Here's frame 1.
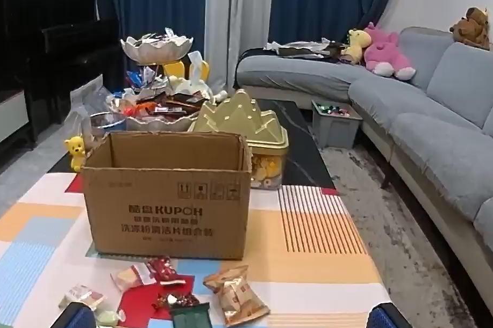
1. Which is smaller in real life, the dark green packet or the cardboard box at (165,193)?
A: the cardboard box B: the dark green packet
B: the dark green packet
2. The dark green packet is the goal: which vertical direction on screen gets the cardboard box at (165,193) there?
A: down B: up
A: down
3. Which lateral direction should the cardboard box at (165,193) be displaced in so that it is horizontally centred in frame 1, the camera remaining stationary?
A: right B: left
A: right
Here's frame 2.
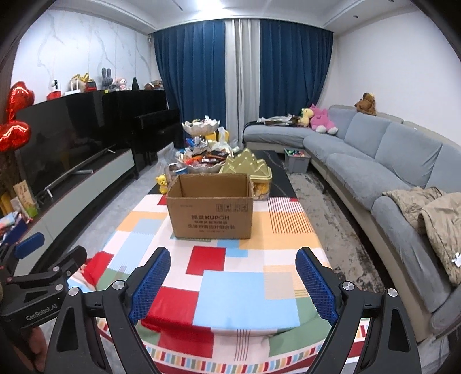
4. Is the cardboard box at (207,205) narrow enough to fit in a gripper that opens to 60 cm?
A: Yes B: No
A: Yes
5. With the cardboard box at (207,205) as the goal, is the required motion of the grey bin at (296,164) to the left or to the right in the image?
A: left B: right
A: left
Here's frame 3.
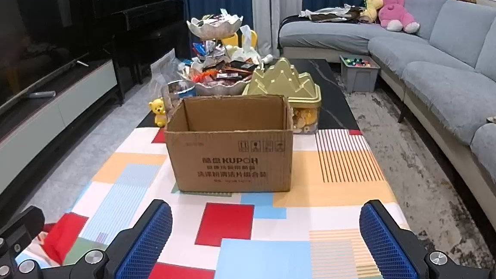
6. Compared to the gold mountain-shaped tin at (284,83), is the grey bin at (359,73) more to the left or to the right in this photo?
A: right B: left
A: right
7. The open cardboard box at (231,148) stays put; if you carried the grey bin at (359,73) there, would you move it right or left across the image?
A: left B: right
A: left
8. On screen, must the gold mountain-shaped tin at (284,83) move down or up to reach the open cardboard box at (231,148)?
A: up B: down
B: down
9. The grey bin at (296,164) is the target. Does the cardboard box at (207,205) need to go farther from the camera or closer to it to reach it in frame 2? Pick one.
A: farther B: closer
A: farther
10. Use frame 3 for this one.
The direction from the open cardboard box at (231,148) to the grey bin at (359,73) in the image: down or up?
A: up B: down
A: up
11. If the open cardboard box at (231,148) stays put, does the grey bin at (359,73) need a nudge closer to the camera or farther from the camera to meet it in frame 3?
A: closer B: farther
A: closer
